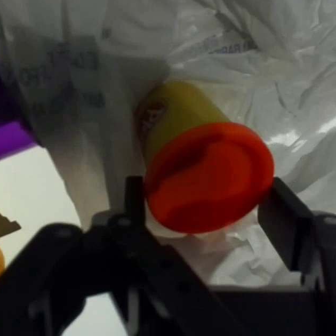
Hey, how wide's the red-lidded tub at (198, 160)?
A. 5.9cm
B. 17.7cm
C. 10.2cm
A
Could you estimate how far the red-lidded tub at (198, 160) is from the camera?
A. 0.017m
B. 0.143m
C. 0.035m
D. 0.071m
B
